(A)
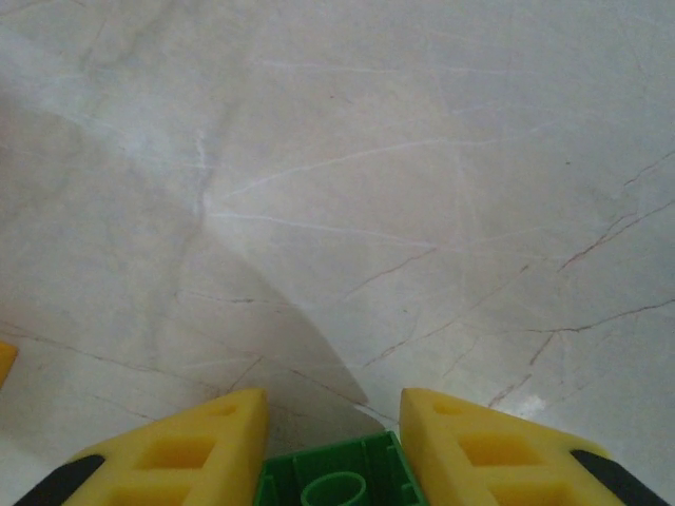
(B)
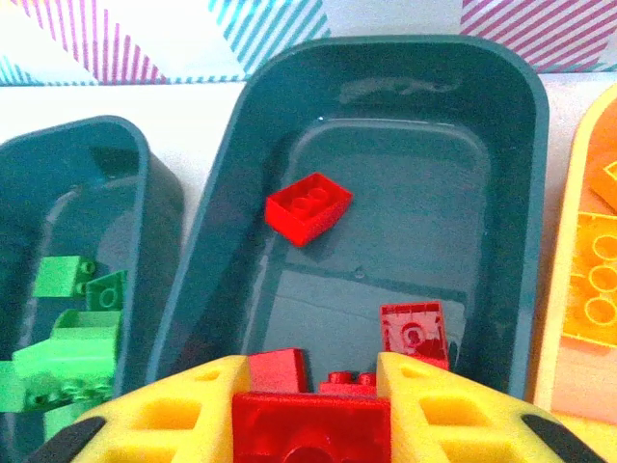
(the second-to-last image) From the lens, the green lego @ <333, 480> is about 0.08 metres away.
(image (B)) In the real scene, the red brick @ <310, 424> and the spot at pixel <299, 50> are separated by 0.21 metres, point to point.
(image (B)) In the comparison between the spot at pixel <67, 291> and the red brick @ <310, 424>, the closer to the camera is the red brick @ <310, 424>.
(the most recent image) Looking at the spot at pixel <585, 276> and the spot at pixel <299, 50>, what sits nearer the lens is the spot at pixel <585, 276>.
